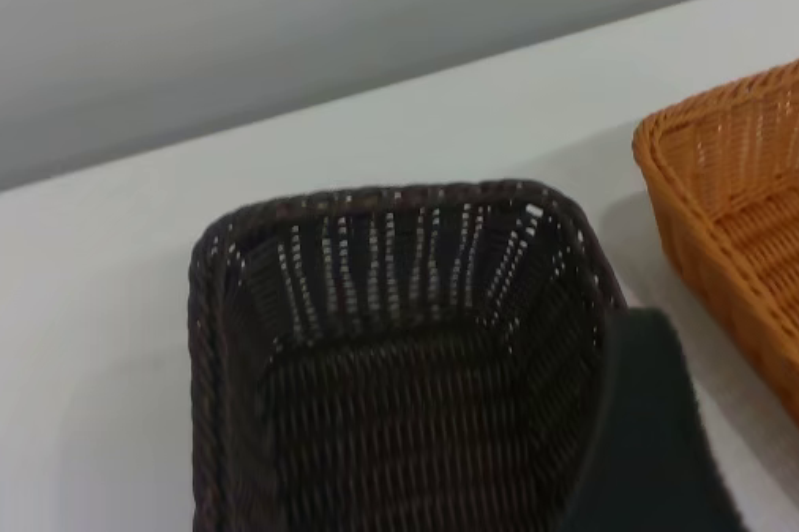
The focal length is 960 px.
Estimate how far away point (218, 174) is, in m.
0.65
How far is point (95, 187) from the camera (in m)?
0.63
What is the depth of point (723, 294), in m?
0.55
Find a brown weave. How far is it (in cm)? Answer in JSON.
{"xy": [395, 343], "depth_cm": 55.3}
